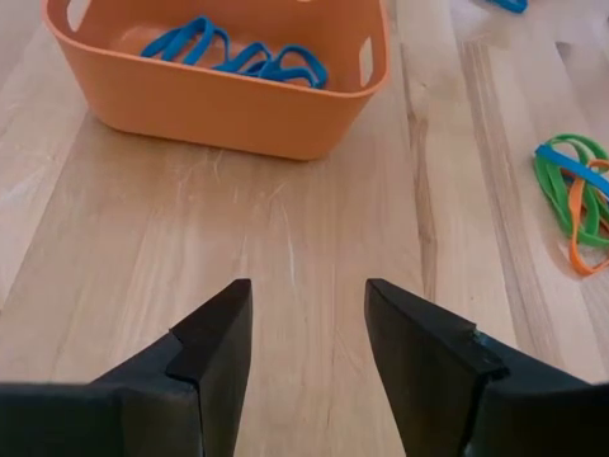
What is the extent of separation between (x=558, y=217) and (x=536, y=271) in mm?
47

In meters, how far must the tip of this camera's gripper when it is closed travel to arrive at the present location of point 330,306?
0.09

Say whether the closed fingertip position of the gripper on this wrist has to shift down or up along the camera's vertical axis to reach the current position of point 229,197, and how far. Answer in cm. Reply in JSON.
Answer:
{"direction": "up", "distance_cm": 3.6}

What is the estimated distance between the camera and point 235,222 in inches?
7.97

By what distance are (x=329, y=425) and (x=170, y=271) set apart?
0.10 metres

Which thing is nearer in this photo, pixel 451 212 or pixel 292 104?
pixel 292 104

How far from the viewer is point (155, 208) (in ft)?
0.64

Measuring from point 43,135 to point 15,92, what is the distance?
0.112 feet

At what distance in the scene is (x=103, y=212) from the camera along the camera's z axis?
0.19 m

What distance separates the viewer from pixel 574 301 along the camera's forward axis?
23.1cm

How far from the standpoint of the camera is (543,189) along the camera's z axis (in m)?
0.27

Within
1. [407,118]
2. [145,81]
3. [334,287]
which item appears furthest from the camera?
[407,118]

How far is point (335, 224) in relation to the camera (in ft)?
0.71

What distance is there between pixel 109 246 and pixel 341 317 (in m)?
0.11

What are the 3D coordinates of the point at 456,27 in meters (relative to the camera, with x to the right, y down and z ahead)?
(0.120, -0.160, 0.337)

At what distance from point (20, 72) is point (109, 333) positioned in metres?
0.16

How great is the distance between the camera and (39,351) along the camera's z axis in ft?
0.50

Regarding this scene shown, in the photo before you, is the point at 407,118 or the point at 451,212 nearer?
the point at 451,212

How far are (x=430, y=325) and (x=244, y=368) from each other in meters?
0.04

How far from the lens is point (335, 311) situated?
0.634ft

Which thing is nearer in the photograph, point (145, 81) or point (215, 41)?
point (145, 81)

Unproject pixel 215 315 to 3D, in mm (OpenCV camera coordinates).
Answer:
(-18, 17, 80)

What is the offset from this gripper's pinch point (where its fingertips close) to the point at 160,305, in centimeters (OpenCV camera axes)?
(-6.4, 1.3, 6.4)

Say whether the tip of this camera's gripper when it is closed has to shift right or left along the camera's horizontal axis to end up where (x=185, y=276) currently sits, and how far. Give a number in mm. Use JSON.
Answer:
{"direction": "left", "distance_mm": 55}

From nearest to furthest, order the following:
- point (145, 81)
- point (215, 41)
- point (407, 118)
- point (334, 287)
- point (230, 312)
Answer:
point (230, 312) < point (145, 81) < point (334, 287) < point (215, 41) < point (407, 118)

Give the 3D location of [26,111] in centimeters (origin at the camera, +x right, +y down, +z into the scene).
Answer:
(-14.6, -6.2, 20.3)

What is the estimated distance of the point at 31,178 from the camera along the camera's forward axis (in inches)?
7.33
